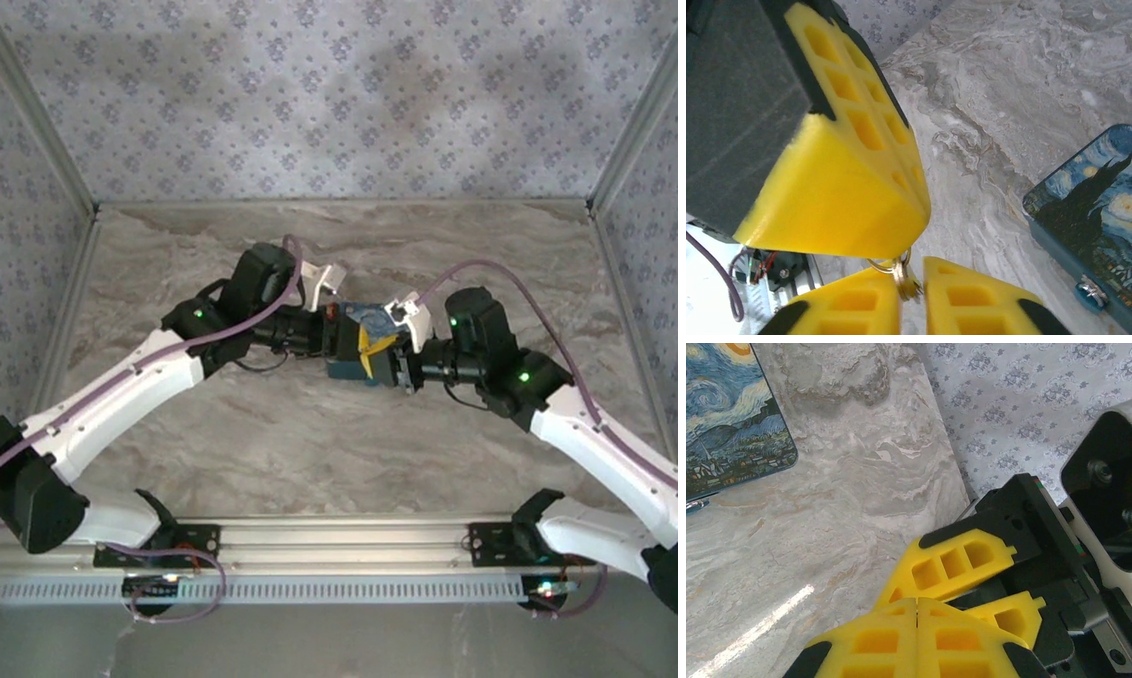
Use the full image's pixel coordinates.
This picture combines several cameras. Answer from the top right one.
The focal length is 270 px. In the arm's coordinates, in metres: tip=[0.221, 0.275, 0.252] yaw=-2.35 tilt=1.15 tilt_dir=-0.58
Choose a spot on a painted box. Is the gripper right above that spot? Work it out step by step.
Painted box: at (1083, 223)
Going straight down, the gripper lands at: (912, 270)
Offset right in the picture ~ 0.086 m
Offset up in the picture ~ 0.071 m
Picture right, in the arm's axes = (cos(yaw), sin(yaw)) = (cos(-2.35), sin(-2.35)) = (-0.703, -0.711)
Picture up, in the arm's axes = (-sin(yaw), cos(yaw)) = (0.711, -0.703)
Move = offset right * picture right + offset up * picture up = 0.086 * (-0.703, -0.711) + 0.071 * (0.711, -0.703) = (-0.010, -0.111) m
Goal = tip + move = (0.221, 0.275) + (-0.010, -0.111) = (0.211, 0.164) m
Distance to move = sqrt((-0.010)**2 + (-0.111)**2) = 0.111 m
Lined up (within 0.02 m)? 0.111 >= 0.02, so no
